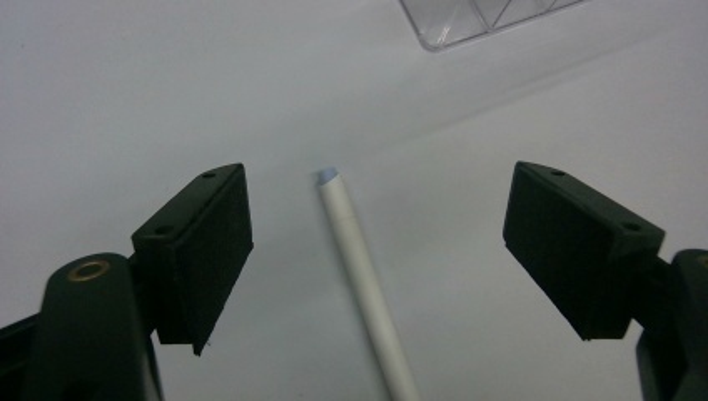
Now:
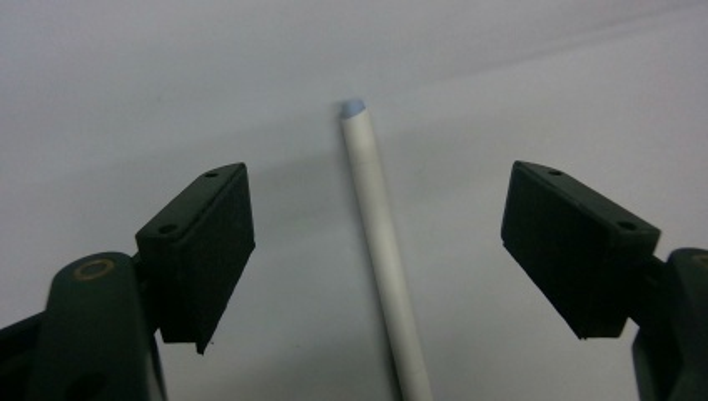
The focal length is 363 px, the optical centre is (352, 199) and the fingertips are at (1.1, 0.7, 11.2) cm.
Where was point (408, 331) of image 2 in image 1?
[397, 361]
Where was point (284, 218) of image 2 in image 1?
[276, 278]
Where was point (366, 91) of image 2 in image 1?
[338, 160]
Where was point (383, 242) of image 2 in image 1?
[367, 287]
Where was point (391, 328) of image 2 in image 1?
[385, 366]
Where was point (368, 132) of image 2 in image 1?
[342, 193]
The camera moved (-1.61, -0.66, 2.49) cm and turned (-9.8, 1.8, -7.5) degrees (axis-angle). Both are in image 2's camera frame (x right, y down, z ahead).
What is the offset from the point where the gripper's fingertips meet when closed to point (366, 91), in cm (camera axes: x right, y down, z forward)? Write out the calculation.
Match in image 1: (338, 160)
Lens distortion: small
With the camera's turn undone = (338, 160) rotated by (9.8, -1.8, 7.5) degrees = (335, 93)
Parallax in x = 335 − 366 = -31 px
Pixels from centre = 335 − 352 = -17 px
Depth = (focal length × move right − pixels from centre × move ahead) ÷ parallax = (363 × (-1.61) − (-17) × 2.49) ÷ (-31) = (-584.43 − (-42.33)) ÷ (-31) = -542.1 ÷ (-31) = 17.5 cm
Right of the camera = (x − centre x) × depth ÷ focal length = (366 − 352) × 17.5 ÷ 363 = 0.7 cm
Down from the camera = (y − centre y) × depth ÷ focal length = (91 − 199) × 17.5 ÷ 363 = -5.2 cm
From the fingertips = (right, down, depth) − fingertips = (0.7, -5.2, 17.5) − (1.1, 0.7, 11.2) = (-0.4, -5.9, 6.3) cm
If I closed now, would that point be between the fingertips? no
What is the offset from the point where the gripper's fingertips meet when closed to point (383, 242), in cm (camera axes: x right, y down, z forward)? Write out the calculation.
Match in image 1: (367, 287)
Lens distortion: small
With the camera's turn undone = (367, 287) rotated by (9.8, -1.8, 7.5) degrees = (348, 224)
Parallax in x = 348 − 383 = -35 px
Pixels from centre = 348 − 352 = -4 px
Depth = (focal length × move right − pixels from centre × move ahead) ÷ parallax = (363 × (-1.61) − (-4) × 2.49) ÷ (-35) = (-584.43 − (-9.96)) ÷ (-35) = -574.47 ÷ (-35) = 16.4 cm
Right of the camera = (x − centre x) × depth ÷ focal length = (383 − 352) × 16.4 ÷ 363 = 1.4 cm
Down from the camera = (y − centre y) × depth ÷ focal length = (242 − 199) × 16.4 ÷ 363 = 1.9 cm
From the fingertips = (right, down, depth) − fingertips = (1.4, 1.9, 16.4) − (1.1, 0.7, 11.2) = (0.3, 1.2, 5.2) cm
If I closed now, would that point be between the fingertips? no
